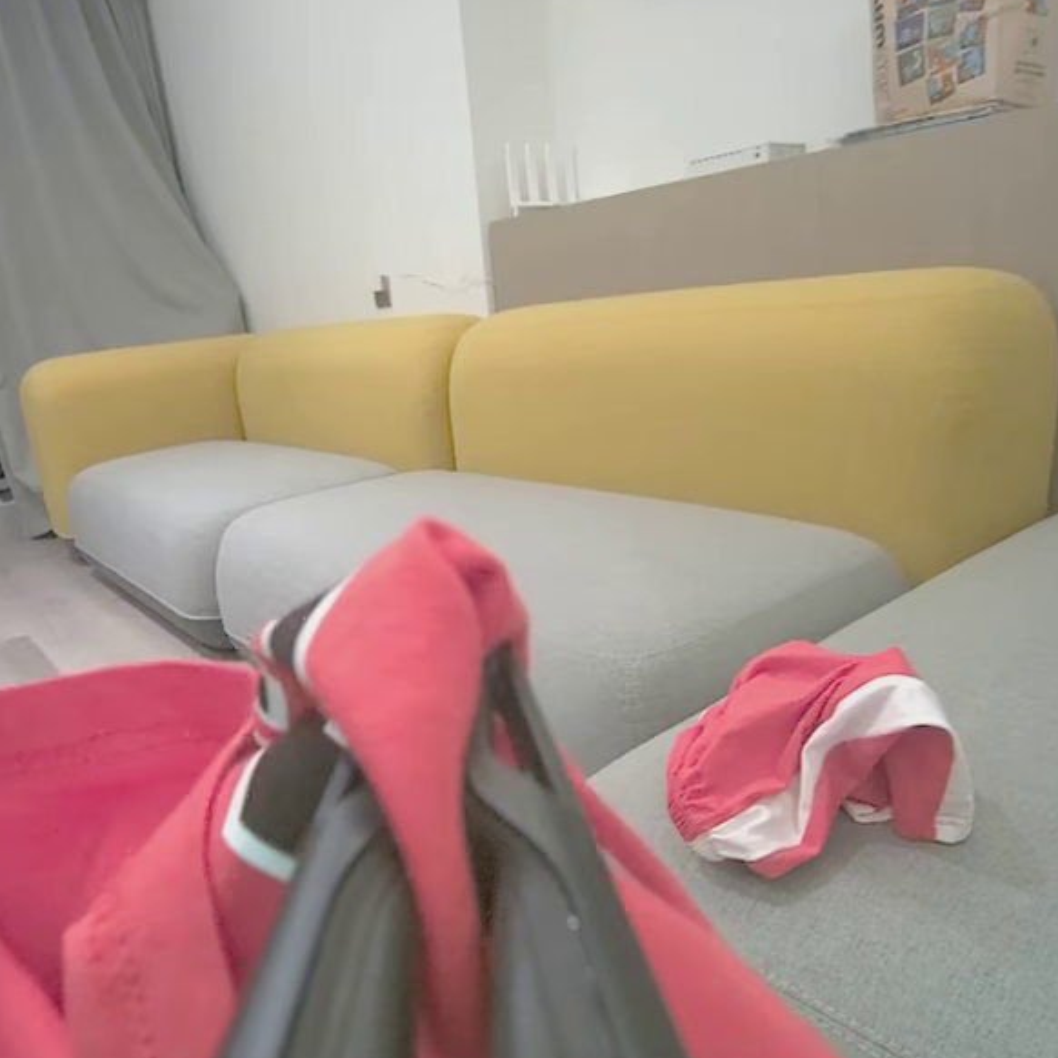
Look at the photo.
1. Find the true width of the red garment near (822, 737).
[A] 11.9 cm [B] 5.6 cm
A
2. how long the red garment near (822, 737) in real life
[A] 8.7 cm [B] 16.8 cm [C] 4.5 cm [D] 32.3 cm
B
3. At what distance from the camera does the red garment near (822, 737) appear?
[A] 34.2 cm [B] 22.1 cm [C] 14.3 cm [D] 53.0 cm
D
